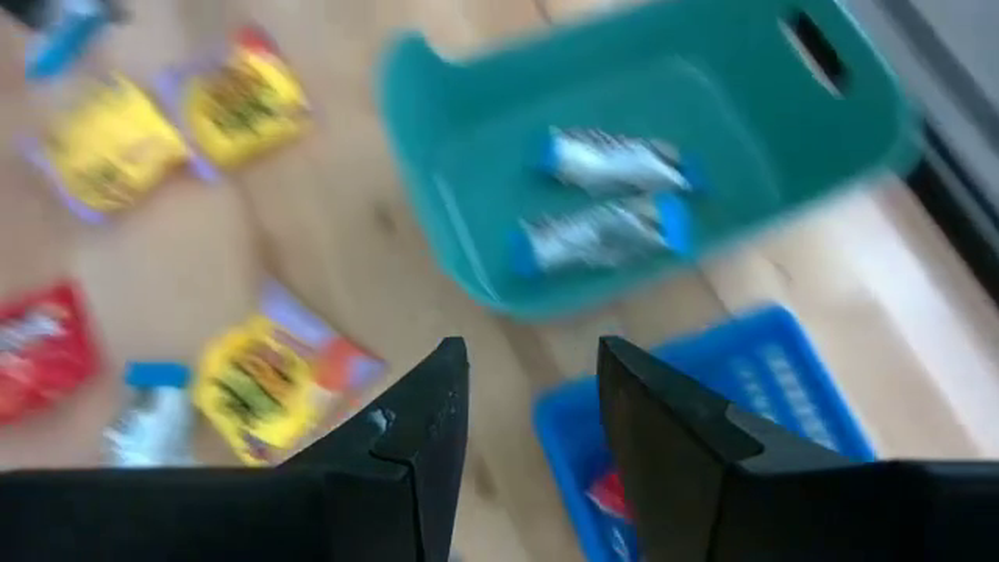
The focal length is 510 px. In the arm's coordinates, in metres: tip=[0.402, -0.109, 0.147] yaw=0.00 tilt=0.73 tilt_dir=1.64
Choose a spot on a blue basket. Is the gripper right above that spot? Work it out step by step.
Blue basket: pixel (751, 359)
Going straight down, the gripper lands at: (541, 414)
Error right in the image ≈ 0.096 m
Error up in the image ≈ 0.027 m
Image right, in the arm's axes = (cos(yaw), sin(yaw)) = (cos(0.00), sin(0.00)) = (1.000, 0.000)
Image up, in the arm's axes = (-sin(yaw), cos(yaw)) = (0.000, 1.000)
Move = error right · image right + error up · image up = 0.096 · (1.000, 0.000) + 0.027 · (0.000, 1.000) = (0.096, 0.027) m
Goal = tip + move = (0.402, -0.109) + (0.096, 0.027) = (0.498, -0.082) m
Distance to move = √(0.096² + 0.027²) = 0.100 m
Lined up (within 0.02 m)? 0.100 ≥ 0.02, so no
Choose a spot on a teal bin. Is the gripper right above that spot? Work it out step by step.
Teal bin: pixel (751, 80)
Going straight down, the gripper lands at: (541, 414)
Error right in the image ≈ 0.118 m
Error up in the image ≈ 0.177 m
Image right, in the arm's axes = (cos(yaw), sin(yaw)) = (cos(0.00), sin(0.00)) = (1.000, 0.000)
Image up, in the arm's axes = (-sin(yaw), cos(yaw)) = (0.000, 1.000)
Move = error right · image right + error up · image up = 0.118 · (1.000, 0.000) + 0.177 · (0.000, 1.000) = (0.118, 0.177) m
Goal = tip + move = (0.402, -0.109) + (0.118, 0.177) = (0.520, 0.068) m
Distance to move = √(0.118² + 0.177²) = 0.213 m
Lined up (within 0.02 m)? 0.213 ≥ 0.02, so no
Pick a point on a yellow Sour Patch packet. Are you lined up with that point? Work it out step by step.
Yellow Sour Patch packet: pixel (110, 149)
Going straight down, the gripper lands at: (541, 414)
Error right in the image ≈ -0.233 m
Error up in the image ≈ 0.144 m
Image right, in the arm's axes = (cos(yaw), sin(yaw)) = (cos(0.00), sin(0.00)) = (1.000, 0.000)
Image up, in the arm's axes = (-sin(yaw), cos(yaw)) = (0.000, 1.000)
Move = error right · image right + error up · image up = -0.233 · (1.000, 0.000) + 0.144 · (0.000, 1.000) = (-0.233, 0.144) m
Goal = tip + move = (0.402, -0.109) + (-0.233, 0.144) = (0.169, 0.035) m
Distance to move = √((-0.233)² + 0.144²) = 0.274 m
Lined up (within 0.02 m)? 0.274 ≥ 0.02, so no
